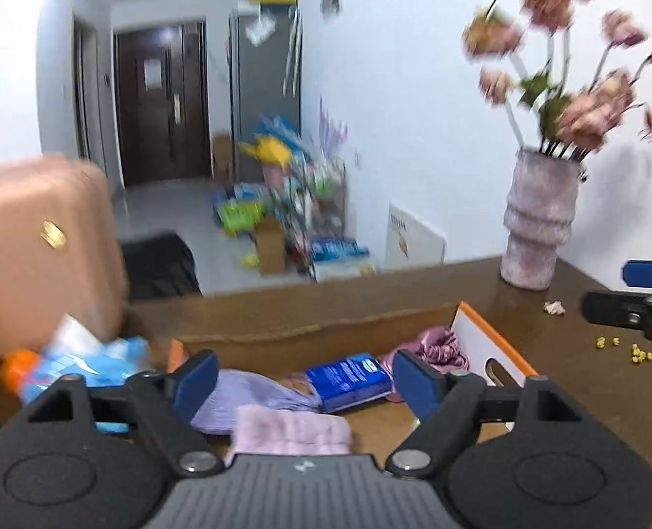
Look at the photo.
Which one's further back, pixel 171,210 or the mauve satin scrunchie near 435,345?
Pixel 171,210.

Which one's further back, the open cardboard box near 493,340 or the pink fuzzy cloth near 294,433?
The open cardboard box.

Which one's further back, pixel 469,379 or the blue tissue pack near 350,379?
The blue tissue pack near 350,379.

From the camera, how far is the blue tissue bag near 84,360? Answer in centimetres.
About 29.1 centimetres.

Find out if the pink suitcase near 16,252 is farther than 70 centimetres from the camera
No.

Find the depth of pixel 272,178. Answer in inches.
About 102.5 inches.

